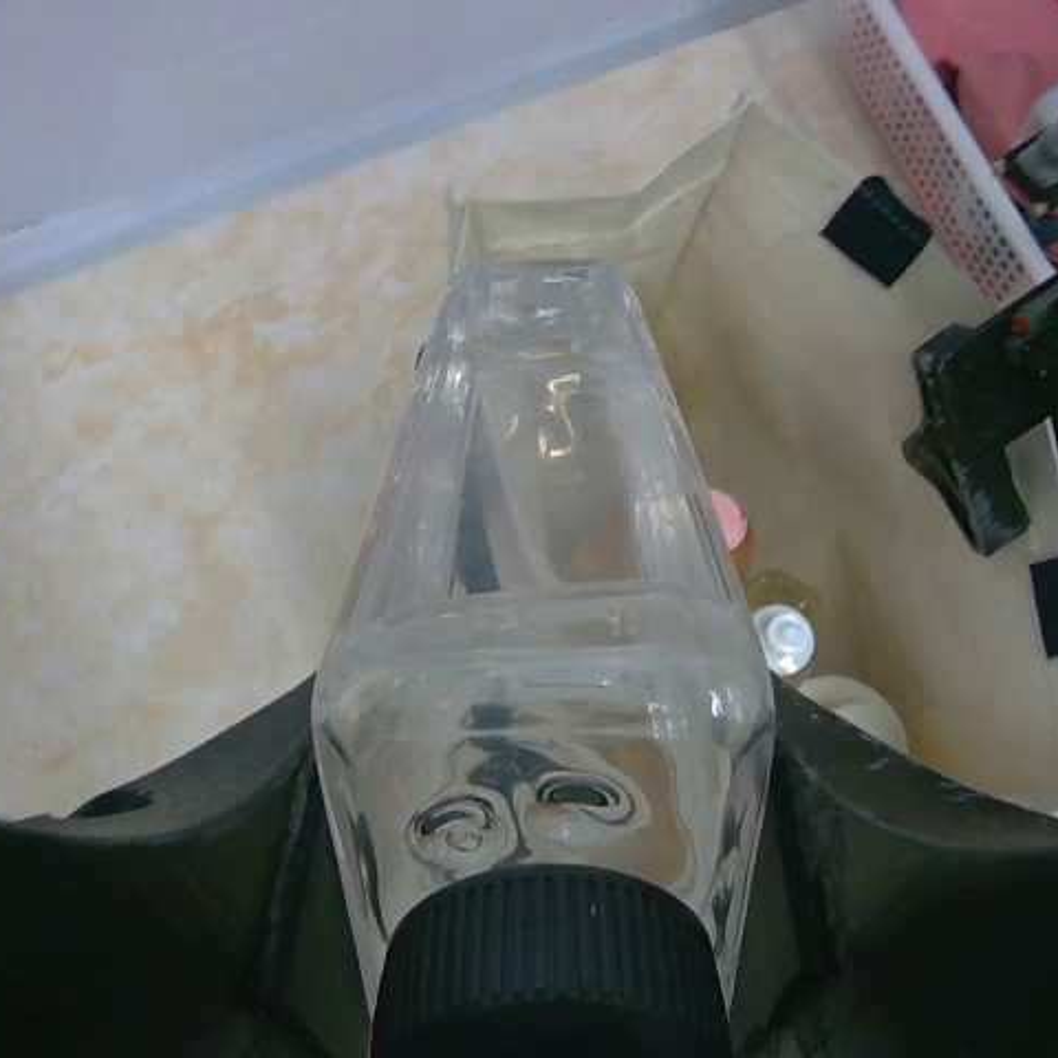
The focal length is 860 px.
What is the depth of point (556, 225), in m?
0.343
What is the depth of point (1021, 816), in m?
0.071
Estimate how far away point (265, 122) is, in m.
0.604
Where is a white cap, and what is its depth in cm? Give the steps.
Location: (783, 629)
Edge pixels: (776, 606), (798, 672)
Size in pixels = √((798 - 776)² + (672 - 606)²) = 70 px
Physical size ≈ 2.9 cm
Distance = focal length · physical size / size in pixels = 860 · 2.9 / 70 = 35.6 cm
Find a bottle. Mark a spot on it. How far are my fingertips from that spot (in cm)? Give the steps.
Where the fingertips would meet: at (552, 641), depth ≈ 14.9 cm
Bottle: at (543, 715), depth ≈ 9.0 cm
Forward = object depth - fingertip depth = 9.0 - 14.9 = -5.9 cm
Right of the fingertips ≈ -0.1 cm
Down from the fingertips ≈ 0.0 cm
Straight-line distance = √(forward² + right² + down²) = √((-5.9)² + (-0.1)² + 0.0²) = 5.9 cm
